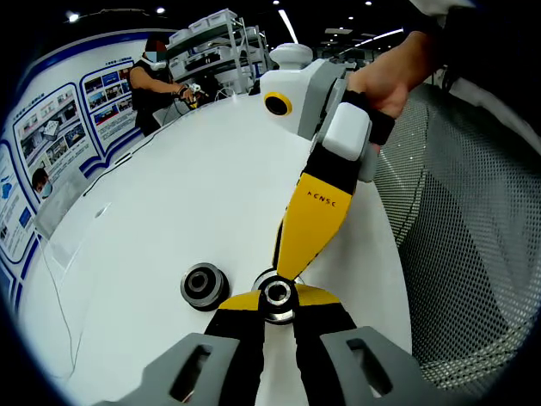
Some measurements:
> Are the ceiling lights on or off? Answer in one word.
On
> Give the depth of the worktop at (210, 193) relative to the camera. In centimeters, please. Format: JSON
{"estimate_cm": 27.0}
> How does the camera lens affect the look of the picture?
The wide-angle lens bends straight lines into curves and leaves the corners dark.
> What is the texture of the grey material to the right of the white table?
A fine mesh
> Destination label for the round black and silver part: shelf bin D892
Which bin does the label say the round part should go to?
Shelf bin D892
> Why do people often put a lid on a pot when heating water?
A lid keeps the heat and steam in, so the water boils sooner.
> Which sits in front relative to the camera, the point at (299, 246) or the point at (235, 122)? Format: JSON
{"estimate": "point at (299, 246)"}
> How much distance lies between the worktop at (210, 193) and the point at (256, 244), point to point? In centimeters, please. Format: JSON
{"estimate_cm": 13.0}
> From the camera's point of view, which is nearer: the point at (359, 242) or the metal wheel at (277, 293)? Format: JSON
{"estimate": "metal wheel at (277, 293)"}
